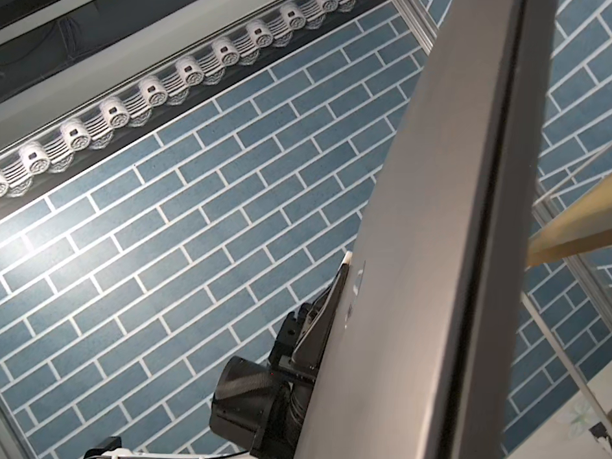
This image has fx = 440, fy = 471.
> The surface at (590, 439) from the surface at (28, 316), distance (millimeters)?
941
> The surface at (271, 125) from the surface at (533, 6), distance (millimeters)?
815
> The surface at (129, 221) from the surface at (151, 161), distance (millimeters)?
112
